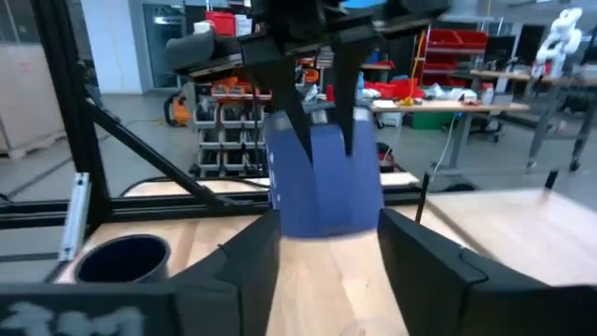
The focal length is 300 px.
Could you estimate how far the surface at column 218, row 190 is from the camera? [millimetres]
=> about 697 millimetres
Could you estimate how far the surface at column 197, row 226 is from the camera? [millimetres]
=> about 578 millimetres
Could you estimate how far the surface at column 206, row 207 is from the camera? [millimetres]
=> about 610 millimetres
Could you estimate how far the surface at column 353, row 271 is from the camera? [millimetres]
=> about 477 millimetres
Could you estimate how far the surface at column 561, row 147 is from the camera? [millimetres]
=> about 3726 millimetres
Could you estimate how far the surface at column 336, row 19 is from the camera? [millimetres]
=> about 198 millimetres
